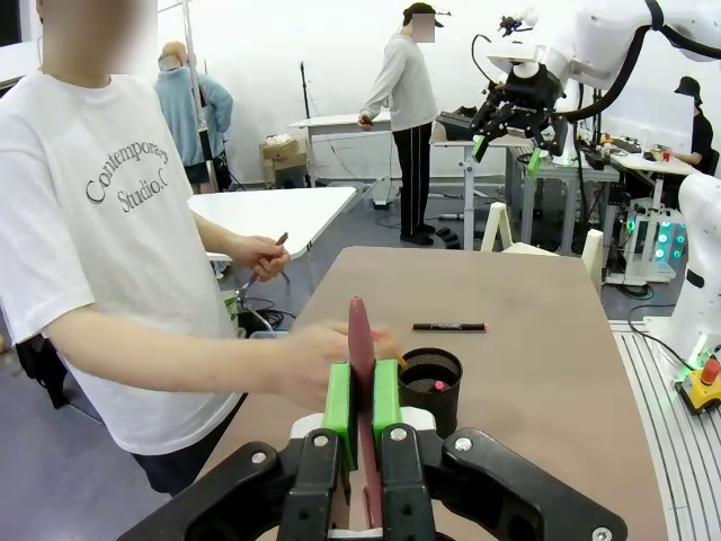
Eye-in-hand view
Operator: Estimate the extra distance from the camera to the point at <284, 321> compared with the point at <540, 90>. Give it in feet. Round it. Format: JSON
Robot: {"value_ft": 6}
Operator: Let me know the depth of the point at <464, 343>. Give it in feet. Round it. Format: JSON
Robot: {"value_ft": 2}
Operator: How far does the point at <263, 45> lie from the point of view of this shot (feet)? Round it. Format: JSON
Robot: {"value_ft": 13}
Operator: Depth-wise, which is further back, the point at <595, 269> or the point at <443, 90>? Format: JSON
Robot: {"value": "point at <443, 90>"}
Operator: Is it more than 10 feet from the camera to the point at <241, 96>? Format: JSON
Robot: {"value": true}
